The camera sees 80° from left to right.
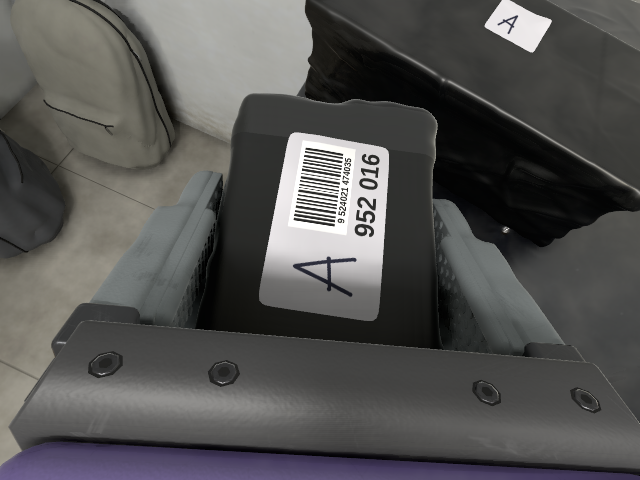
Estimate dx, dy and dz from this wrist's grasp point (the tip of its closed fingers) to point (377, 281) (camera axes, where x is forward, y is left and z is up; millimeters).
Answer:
(-37, -16, -22)

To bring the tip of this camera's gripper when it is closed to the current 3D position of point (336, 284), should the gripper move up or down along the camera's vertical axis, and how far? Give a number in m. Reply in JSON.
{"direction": "down", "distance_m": 0.023}

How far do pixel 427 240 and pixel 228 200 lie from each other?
6.6 centimetres

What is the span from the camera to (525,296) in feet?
0.338

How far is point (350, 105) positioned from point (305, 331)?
0.084 m

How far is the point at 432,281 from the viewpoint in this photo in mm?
119

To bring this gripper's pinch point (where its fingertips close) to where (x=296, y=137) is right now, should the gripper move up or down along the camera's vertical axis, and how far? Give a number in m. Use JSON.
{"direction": "up", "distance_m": 0.026}

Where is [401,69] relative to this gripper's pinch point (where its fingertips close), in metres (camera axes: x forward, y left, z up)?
(0.111, -0.055, 0.109)

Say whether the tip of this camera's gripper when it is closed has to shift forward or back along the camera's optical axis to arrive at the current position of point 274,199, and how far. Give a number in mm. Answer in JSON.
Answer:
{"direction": "back", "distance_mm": 30}

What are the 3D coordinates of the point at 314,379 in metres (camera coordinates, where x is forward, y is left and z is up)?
(0.061, 0.001, -0.022)

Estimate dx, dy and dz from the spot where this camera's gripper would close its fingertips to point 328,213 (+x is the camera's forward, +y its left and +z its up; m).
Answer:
(-0.030, -0.001, -0.001)

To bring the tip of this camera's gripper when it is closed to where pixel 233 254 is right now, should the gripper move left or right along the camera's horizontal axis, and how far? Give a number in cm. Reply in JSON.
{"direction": "left", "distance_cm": 2.8}

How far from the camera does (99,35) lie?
2.600 ft

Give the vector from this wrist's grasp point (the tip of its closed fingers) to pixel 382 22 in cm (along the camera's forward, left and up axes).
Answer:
(10.9, -4.2, 14.1)

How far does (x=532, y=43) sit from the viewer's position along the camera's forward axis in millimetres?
272

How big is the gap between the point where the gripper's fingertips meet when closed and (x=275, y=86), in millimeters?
835

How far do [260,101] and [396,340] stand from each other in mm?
94

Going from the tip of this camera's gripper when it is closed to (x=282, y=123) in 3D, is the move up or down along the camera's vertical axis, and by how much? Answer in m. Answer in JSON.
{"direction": "up", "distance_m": 0.032}

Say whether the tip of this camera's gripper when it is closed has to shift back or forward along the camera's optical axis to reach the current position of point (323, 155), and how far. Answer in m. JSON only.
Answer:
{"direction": "back", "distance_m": 0.023}

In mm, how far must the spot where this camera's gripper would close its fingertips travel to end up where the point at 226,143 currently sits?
1135
